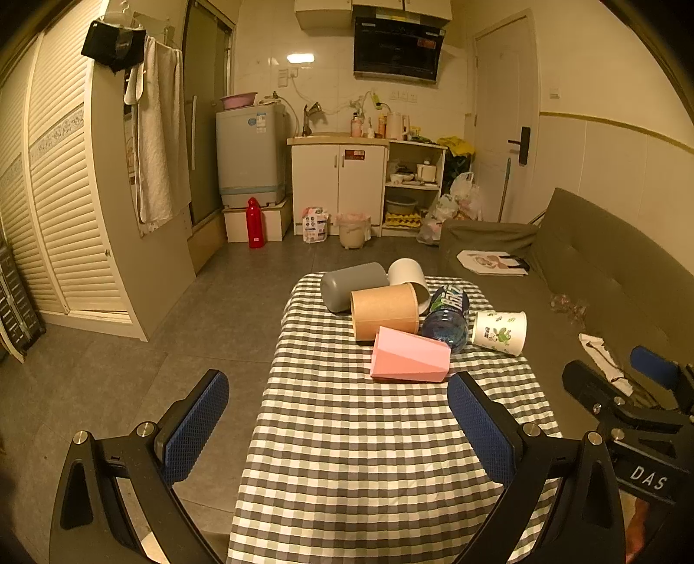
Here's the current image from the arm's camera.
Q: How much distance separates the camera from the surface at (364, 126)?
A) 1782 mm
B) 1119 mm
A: A) 1782 mm
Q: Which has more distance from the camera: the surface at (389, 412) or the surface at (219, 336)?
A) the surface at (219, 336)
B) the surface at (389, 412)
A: A) the surface at (219, 336)
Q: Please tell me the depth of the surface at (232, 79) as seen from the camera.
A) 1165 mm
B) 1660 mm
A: B) 1660 mm
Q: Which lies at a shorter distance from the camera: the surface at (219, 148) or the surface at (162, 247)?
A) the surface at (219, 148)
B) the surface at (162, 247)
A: B) the surface at (162, 247)
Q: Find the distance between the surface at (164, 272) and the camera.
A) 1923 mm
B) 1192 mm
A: B) 1192 mm
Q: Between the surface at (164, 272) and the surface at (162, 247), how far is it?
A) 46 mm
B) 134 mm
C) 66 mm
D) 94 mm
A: B) 134 mm
